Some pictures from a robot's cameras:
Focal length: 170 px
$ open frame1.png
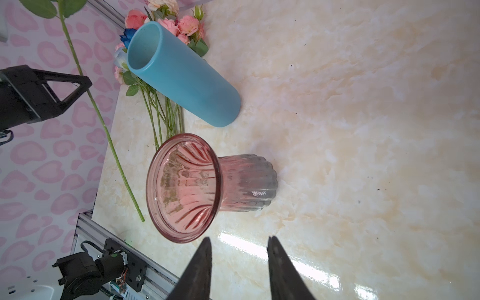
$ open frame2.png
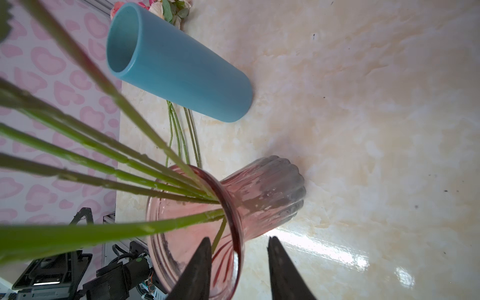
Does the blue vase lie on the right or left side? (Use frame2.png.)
left
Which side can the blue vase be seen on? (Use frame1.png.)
left
